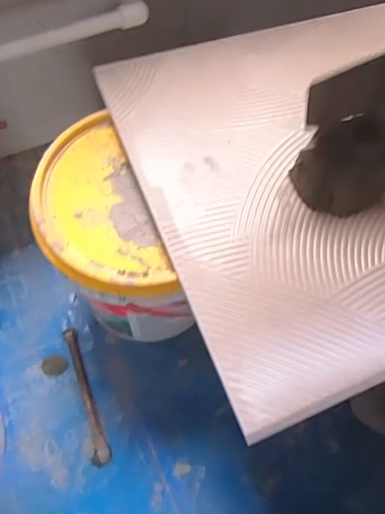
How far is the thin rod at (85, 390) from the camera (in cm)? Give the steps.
Opposite edges: (72, 329), (103, 466)
True size ≈ 26.0 cm
Apparent size = √((103 - 72)² + (466 - 329)²) = 140 px
Focal length ≈ 420 px
Depth = focal length × true size / apparent size = 420 × 26.0 / 140 = 78.0 cm
